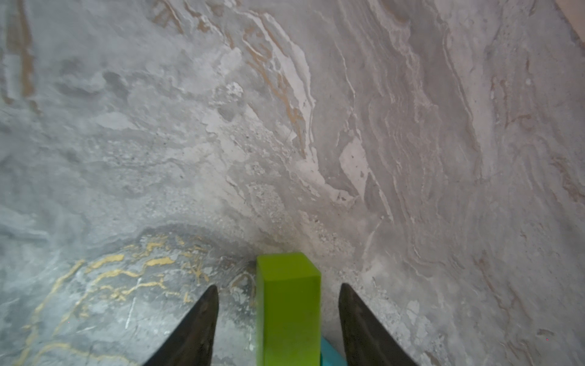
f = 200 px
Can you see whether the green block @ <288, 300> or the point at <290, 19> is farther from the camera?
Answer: The point at <290, 19>, by depth.
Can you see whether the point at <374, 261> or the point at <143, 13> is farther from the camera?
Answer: The point at <374, 261>, by depth.
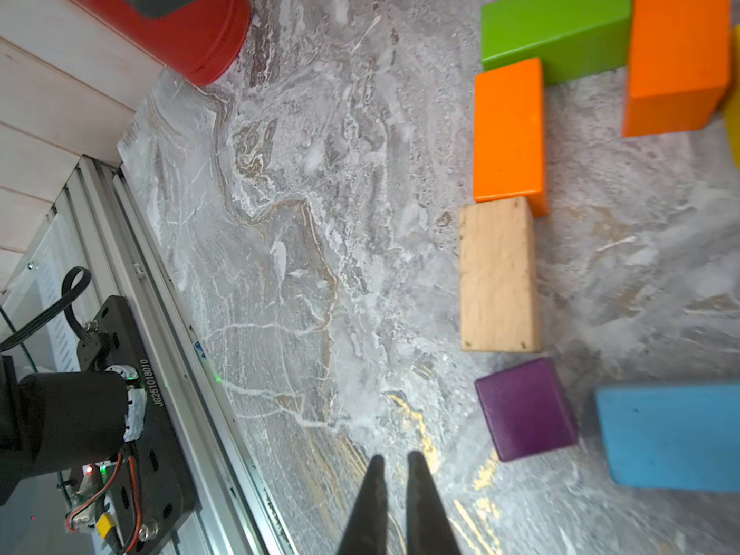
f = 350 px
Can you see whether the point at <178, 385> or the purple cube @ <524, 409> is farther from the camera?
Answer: The point at <178, 385>, by depth.
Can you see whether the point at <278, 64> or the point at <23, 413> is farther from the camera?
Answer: The point at <278, 64>, by depth.
